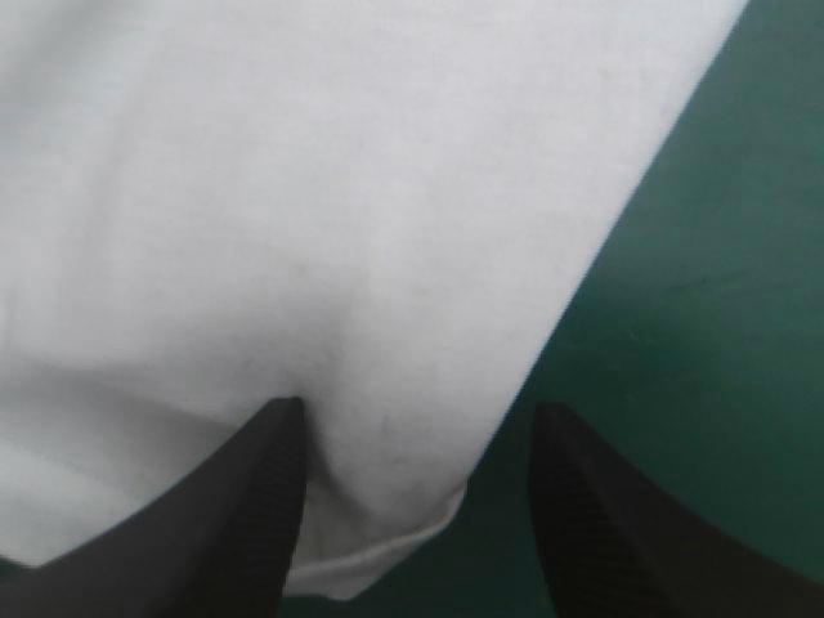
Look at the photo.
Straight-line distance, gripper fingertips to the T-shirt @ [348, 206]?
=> 5 centimetres.
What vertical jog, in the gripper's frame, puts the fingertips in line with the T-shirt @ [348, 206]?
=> Up by 4 centimetres.
